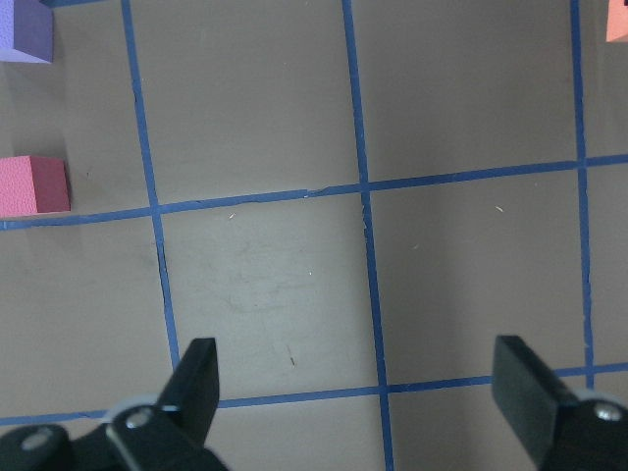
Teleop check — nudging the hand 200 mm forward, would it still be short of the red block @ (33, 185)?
yes
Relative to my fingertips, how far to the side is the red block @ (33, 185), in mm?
313 left
